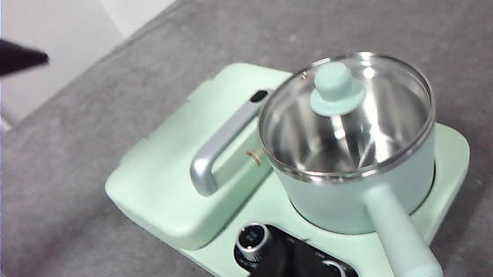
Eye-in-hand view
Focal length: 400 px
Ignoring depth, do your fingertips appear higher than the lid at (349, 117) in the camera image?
No.
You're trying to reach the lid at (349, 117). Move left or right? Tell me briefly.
The answer is right.
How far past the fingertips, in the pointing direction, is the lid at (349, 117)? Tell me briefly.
Around 23.0 cm forward.
